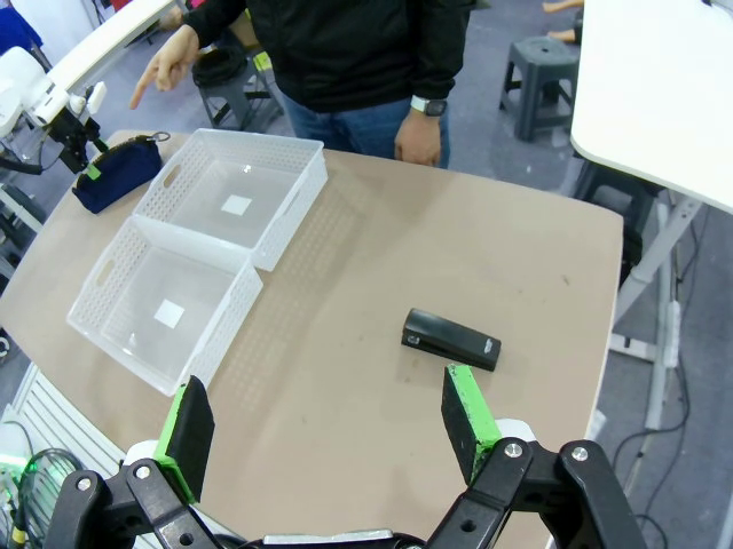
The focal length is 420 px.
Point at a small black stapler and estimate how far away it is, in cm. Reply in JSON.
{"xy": [428, 332], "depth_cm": 45.7}
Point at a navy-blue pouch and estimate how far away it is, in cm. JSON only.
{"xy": [131, 162], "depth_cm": 74.6}
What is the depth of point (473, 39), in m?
2.31
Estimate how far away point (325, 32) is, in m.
0.60
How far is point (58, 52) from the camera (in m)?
2.91
